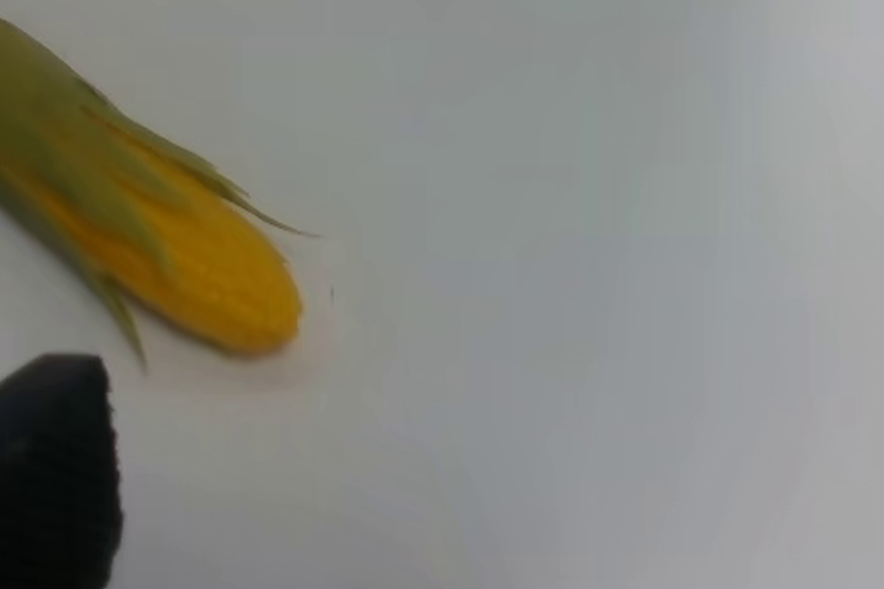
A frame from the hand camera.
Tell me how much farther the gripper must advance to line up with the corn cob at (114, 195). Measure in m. 0.270 m.
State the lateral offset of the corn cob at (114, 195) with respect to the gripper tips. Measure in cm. Left 14.9 cm.
